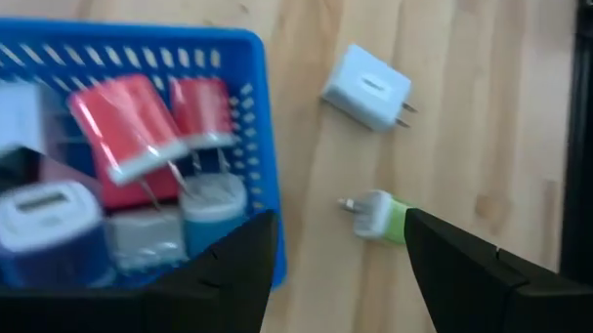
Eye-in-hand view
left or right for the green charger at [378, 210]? right
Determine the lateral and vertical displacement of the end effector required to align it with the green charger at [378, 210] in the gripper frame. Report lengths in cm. 2.7 right, 3.3 down
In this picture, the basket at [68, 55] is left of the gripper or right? left
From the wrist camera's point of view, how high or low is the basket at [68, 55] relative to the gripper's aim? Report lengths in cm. 5.4 up
